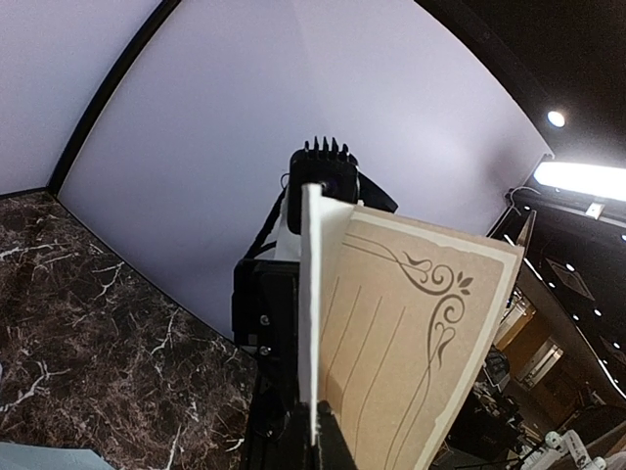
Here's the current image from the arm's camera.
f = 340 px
Comparing the surface at (96, 294) and the surface at (455, 428), the smaller distance from the camera belongs to the surface at (96, 294).
Straight-line distance, the surface at (140, 186) to the surface at (75, 391): 528 millimetres.
Measured in 3D, the distance from the surface at (168, 238) to the surface at (96, 294) is 257 millimetres.
Of the two, the surface at (140, 186) and the surface at (522, 75), the farther is the surface at (522, 75).
Comparing the surface at (575, 258) and the surface at (168, 238), the smaller distance from the camera belongs to the surface at (168, 238).
From the viewpoint of this photo, the surface at (75, 391) is 369 millimetres away.
The surface at (455, 428) and the surface at (522, 75) are 3360 millimetres apart.
